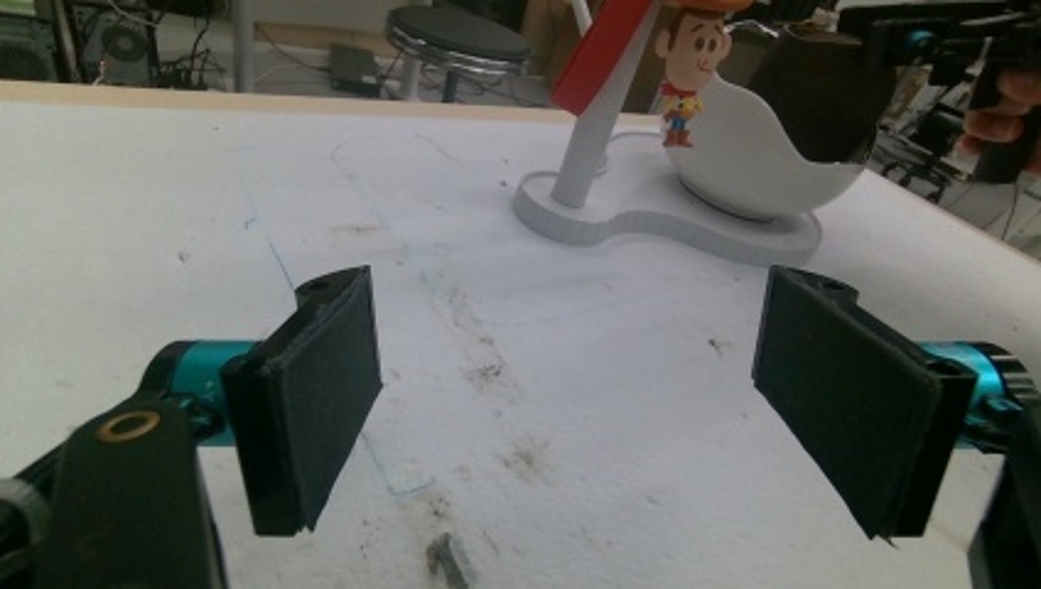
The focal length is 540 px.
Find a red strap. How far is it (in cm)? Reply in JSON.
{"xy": [597, 52], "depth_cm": 24.4}
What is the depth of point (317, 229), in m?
0.243
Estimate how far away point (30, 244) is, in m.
0.189
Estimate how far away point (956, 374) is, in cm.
6.5
